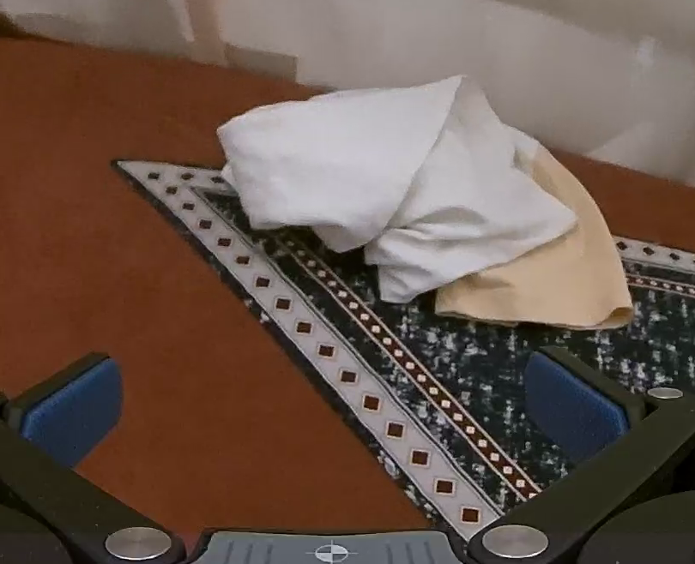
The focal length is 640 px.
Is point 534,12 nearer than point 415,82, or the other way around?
point 534,12

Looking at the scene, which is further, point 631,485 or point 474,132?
point 474,132

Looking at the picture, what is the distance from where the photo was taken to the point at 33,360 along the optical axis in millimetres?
346

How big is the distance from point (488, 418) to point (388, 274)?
0.106 meters

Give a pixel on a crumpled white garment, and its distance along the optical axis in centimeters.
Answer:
[386, 186], 37.4 centimeters

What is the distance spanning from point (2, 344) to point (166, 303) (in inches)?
4.16

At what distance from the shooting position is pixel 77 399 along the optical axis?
0.375 feet

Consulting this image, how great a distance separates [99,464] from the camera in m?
0.314

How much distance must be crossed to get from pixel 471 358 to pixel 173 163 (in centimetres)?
25.2

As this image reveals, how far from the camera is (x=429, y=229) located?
37.9 centimetres

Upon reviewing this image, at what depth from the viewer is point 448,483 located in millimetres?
325

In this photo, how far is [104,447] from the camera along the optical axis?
12.61 inches

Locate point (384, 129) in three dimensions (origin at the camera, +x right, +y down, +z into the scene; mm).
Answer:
(23, -94, 395)

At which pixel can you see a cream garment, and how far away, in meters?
(550,282), 0.397 meters

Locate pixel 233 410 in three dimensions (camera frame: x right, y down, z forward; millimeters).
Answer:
(-60, 70, 343)

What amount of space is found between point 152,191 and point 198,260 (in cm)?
7.2

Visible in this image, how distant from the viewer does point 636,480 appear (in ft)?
0.247

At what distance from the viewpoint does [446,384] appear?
1.194 feet

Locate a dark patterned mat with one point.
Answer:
(685, 357)
